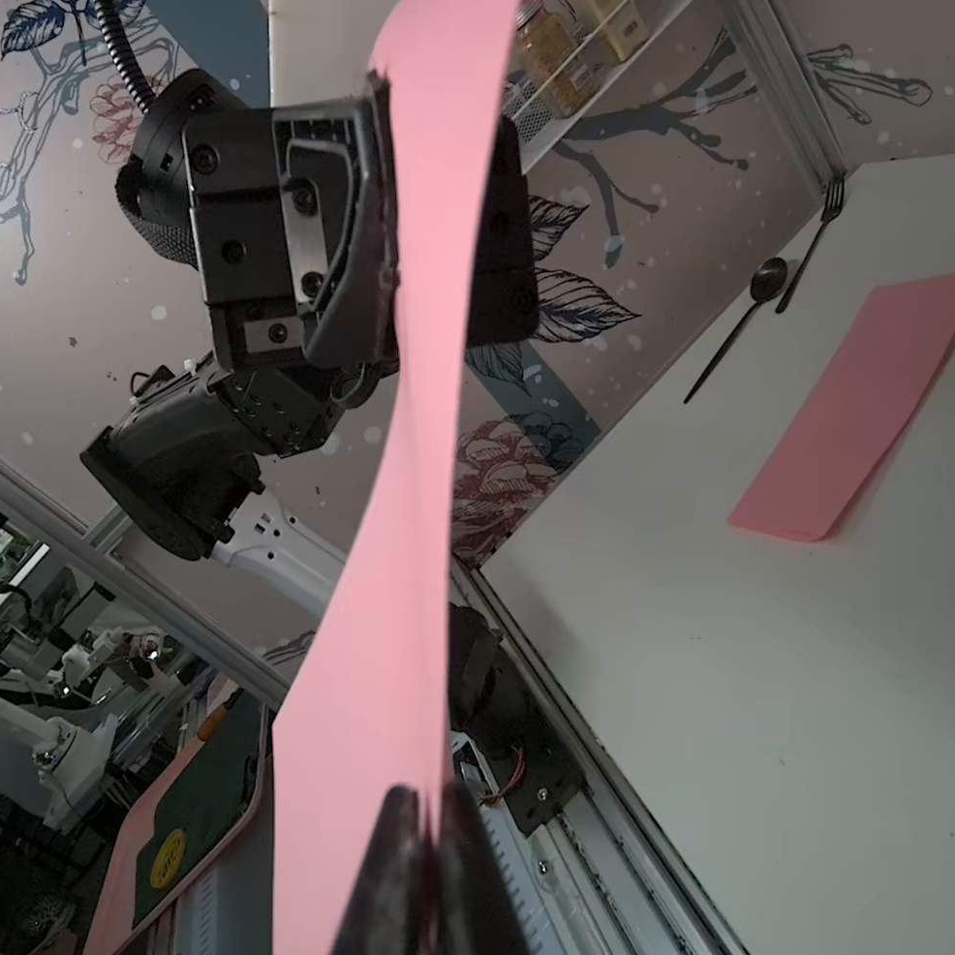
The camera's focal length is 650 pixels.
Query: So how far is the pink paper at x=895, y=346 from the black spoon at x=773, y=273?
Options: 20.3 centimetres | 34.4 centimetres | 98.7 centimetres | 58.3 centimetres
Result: 20.3 centimetres
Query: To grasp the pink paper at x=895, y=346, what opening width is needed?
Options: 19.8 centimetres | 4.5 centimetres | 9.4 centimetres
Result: 9.4 centimetres
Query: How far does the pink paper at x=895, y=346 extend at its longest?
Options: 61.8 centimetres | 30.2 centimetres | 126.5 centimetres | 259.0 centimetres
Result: 30.2 centimetres
